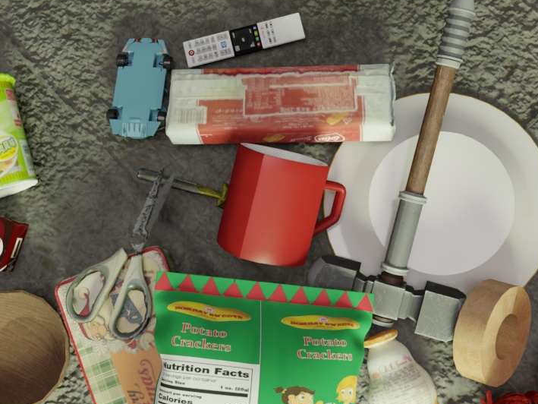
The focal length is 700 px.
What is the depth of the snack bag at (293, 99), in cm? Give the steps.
Opposite edges: (168, 105), (395, 101)
Real span across the line of sight ≈ 22.5 cm
Span in the image = sqrt((395 - 168)^2 + (105 - 101)^2) = 227 px
Distance from the camera = focal length * real span / span in the image = 700 * 22.5 / 227 = 69.4 cm
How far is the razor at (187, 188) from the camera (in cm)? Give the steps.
Opposite edges: (139, 169), (225, 199)
Real span across the line of sight ≈ 9.2 cm
Span in the image = sqrt((225 - 139)^2 + (199 - 169)^2) = 91 px
Distance from the camera = focal length * real span / span in the image = 700 * 9.2 / 91 = 70.8 cm
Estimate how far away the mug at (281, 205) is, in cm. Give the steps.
Opposite edges: (226, 190), (339, 219)
Real span across the line of sight ≈ 11.0 cm
Span in the image = sqrt((339 - 226)^2 + (219 - 190)^2) = 117 px
Distance from the camera = focal length * real span / span in the image = 700 * 11.0 / 117 = 65.8 cm
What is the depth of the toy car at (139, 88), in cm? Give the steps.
Opposite edges: (149, 38), (132, 138)
Real span across the line of sight ≈ 10.4 cm
Span in the image = sqrt((149 - 132)^2 + (138 - 38)^2) = 101 px
Distance from the camera = focal length * real span / span in the image = 700 * 10.4 / 101 = 72.1 cm
